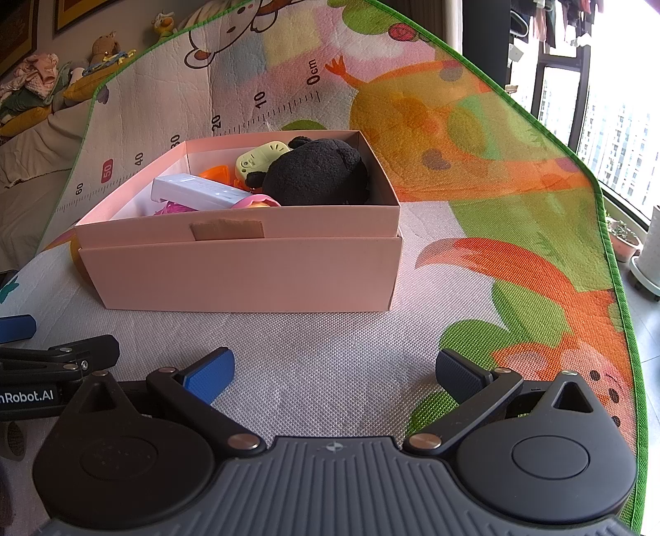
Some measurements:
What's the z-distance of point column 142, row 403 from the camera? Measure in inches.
3.0 inches.
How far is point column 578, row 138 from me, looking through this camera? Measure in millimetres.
1704 millimetres.
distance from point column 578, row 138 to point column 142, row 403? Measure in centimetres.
288.8 centimetres.
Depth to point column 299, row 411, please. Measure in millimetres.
129 millimetres.
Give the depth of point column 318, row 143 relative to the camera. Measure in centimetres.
21.8 centimetres.
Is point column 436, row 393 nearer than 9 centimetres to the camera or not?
No.
